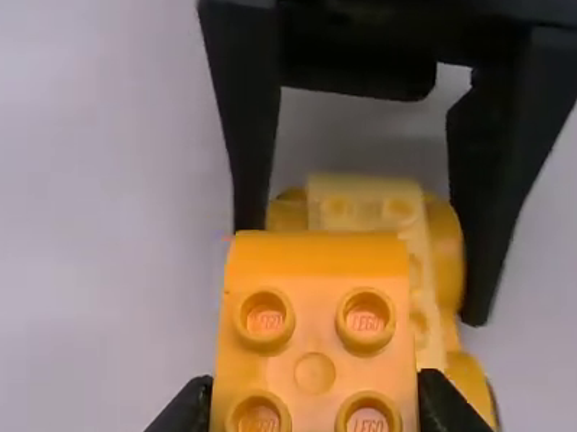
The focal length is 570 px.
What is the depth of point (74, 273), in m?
0.19
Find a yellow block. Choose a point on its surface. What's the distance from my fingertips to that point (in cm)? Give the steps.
Where the fingertips would meet: at (320, 405), depth ~ 9.5 cm
Yellow block: at (313, 426), depth ~ 8.2 cm
Forward = object depth - fingertip depth = 8.2 - 9.5 = -1.3 cm
Right of the fingertips ~ -0.1 cm
Down from the fingertips ~ -0.1 cm
Total distance = sqrt(forward**2 + right**2 + down**2) = sqrt((-1.3)**2 + (-0.1)**2 + (-0.1)**2) = 1.3 cm
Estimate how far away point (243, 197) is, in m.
0.14
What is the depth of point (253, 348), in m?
0.09
